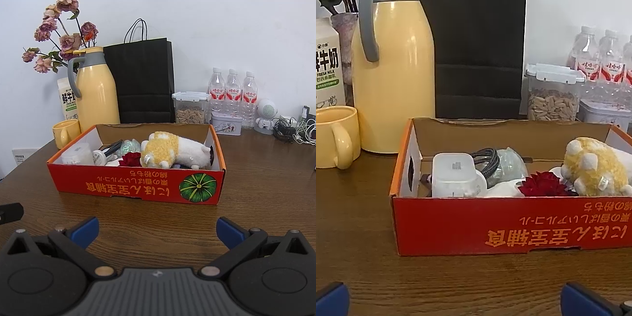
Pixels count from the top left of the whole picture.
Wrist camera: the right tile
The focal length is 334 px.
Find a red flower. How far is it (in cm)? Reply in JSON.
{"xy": [540, 185], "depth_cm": 36.4}
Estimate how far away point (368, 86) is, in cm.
48.6
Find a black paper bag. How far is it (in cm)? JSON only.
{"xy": [479, 38], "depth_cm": 57.7}
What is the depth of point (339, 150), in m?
0.450
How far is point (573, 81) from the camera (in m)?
0.579
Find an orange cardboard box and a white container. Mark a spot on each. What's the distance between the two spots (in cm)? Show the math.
Orange cardboard box: at (528, 225), depth ≈ 31.5 cm
White container: at (456, 172), depth ≈ 31.3 cm
Gap across the image ≈ 8.6 cm
Depth gap = 31.5 − 31.3 = 0.2 cm
Total distance = √(gap across the image² + depth gap²) = √(8.6² + 0.2²) = 8.6 cm
